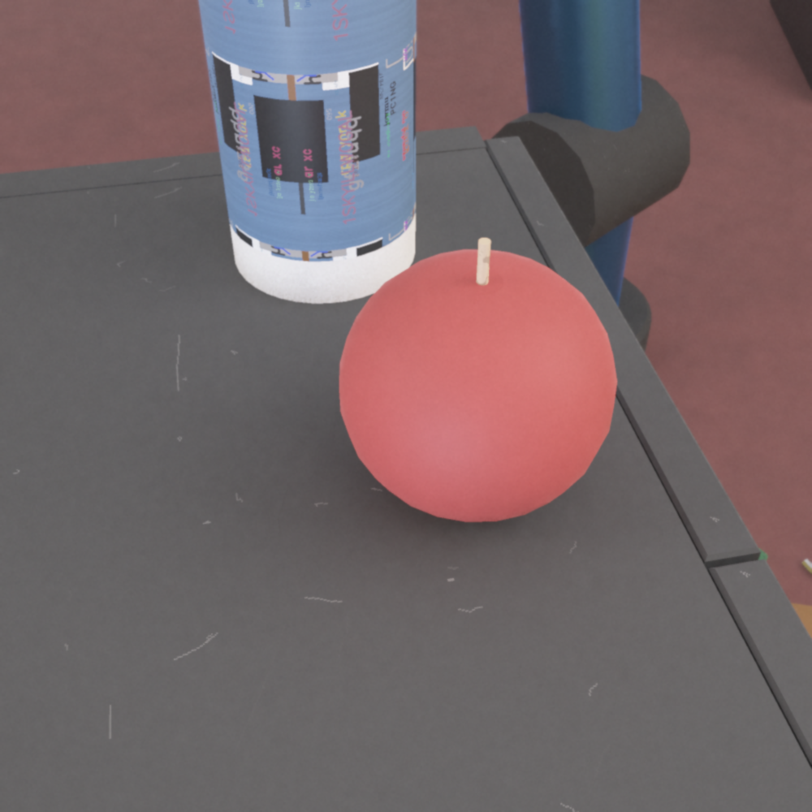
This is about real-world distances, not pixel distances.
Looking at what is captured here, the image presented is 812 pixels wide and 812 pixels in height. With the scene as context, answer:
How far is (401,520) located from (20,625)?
88mm

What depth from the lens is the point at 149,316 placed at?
0.303 metres

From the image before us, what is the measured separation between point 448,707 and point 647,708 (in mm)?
40

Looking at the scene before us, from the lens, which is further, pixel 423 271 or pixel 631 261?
pixel 631 261

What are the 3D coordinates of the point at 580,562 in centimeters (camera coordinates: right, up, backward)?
(4.0, -3.6, -23.5)

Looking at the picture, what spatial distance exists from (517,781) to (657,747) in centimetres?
2.9

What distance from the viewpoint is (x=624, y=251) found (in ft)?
2.409

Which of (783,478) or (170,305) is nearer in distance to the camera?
(170,305)

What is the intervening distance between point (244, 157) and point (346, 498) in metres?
0.100

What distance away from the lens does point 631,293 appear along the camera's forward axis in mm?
800

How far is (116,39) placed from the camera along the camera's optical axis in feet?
4.062

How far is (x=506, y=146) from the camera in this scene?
37.7 centimetres

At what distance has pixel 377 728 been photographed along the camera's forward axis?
204mm

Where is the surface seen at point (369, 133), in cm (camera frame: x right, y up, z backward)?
(-1.0, 7.3, -27.5)

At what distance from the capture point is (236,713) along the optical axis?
207 millimetres

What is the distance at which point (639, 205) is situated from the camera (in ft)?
2.277

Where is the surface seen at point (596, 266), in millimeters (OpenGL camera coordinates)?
(134, 98, -724)

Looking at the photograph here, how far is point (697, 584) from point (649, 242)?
2.379 feet

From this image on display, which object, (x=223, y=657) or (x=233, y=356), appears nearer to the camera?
(x=223, y=657)

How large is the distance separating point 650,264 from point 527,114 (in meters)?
0.261

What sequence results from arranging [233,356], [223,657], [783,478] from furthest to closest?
[783,478], [233,356], [223,657]

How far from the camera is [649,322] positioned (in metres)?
0.778

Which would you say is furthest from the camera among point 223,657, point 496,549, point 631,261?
point 631,261
